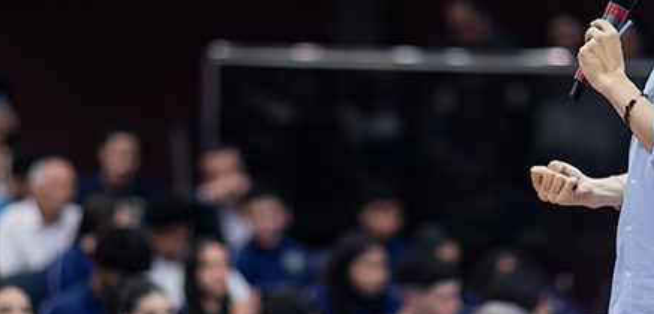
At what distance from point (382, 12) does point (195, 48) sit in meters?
2.64

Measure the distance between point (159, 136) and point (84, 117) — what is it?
2.84 feet

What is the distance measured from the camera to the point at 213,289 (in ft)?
40.3

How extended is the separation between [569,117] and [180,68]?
24.2 ft

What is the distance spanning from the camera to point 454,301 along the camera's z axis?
1279cm

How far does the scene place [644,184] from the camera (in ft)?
16.2

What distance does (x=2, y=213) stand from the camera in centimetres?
1464

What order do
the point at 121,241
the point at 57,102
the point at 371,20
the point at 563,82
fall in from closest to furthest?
the point at 121,241 → the point at 563,82 → the point at 371,20 → the point at 57,102

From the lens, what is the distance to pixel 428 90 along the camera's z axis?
16.2m

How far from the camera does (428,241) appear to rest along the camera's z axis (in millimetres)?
13807

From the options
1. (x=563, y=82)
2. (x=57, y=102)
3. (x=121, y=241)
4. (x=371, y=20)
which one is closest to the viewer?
(x=121, y=241)

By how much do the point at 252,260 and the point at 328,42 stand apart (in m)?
5.13

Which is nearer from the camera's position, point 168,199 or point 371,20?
point 168,199

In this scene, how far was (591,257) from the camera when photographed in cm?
1466

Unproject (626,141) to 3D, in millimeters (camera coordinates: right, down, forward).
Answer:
(1158, -61, 13871)

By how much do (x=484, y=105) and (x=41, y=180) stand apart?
7.34ft

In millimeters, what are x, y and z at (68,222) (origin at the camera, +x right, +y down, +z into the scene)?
(-1047, 263, 14515)

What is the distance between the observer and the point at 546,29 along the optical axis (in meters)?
17.8

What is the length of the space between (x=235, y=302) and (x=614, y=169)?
6.32 feet

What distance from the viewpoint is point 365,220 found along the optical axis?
15956mm

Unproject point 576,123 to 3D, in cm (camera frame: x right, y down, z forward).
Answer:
(102, -14, 1464)

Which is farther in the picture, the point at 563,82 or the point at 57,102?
the point at 57,102

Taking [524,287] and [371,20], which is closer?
[524,287]
